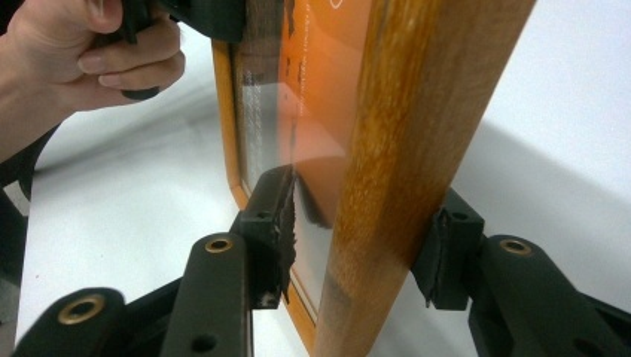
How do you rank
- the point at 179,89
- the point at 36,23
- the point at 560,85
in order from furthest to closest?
1. the point at 179,89
2. the point at 560,85
3. the point at 36,23

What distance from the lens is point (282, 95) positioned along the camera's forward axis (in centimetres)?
9.8

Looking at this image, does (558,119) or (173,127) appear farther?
(173,127)

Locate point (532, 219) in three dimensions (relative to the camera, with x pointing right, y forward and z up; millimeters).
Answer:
(98, 145, -19)

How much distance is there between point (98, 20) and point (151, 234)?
4.89 inches

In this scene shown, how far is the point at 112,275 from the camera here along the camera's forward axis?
0.194m

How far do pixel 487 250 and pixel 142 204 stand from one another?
0.225 metres

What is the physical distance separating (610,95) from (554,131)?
0.039m

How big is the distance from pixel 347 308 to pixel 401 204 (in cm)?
3.2

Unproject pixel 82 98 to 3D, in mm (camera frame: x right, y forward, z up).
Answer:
(-152, 210, 52)

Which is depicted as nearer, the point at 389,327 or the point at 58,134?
the point at 389,327

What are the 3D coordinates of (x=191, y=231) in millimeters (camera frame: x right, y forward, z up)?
(-76, 198, -33)

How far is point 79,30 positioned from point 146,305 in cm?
16.9

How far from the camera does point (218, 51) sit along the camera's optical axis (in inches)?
6.54

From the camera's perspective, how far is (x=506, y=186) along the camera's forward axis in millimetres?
158

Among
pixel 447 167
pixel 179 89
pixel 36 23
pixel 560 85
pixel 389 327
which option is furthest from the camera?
pixel 179 89

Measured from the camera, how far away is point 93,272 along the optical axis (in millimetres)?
200

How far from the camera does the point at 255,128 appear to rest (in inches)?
5.80

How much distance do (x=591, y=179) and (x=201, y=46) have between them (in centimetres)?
37.3

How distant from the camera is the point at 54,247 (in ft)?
0.738

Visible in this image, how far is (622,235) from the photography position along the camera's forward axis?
0.131m

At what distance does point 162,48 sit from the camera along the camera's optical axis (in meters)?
0.188

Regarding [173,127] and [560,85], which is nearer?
[560,85]
